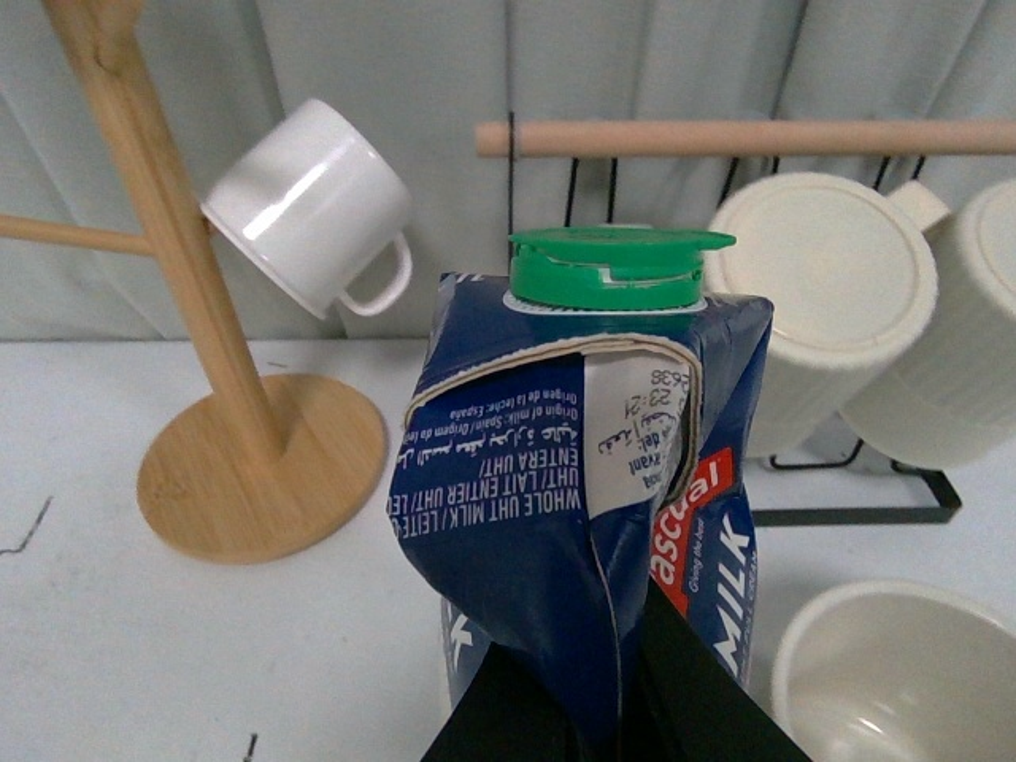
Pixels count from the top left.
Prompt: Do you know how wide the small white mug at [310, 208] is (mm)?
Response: 89 millimetres

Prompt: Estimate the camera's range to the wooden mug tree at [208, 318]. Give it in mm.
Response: 268 millimetres

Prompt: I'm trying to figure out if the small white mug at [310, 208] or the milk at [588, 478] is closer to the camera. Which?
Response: the milk

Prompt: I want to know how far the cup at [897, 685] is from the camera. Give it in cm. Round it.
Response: 23 centimetres

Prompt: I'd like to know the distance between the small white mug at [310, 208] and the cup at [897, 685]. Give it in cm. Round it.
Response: 28 centimetres

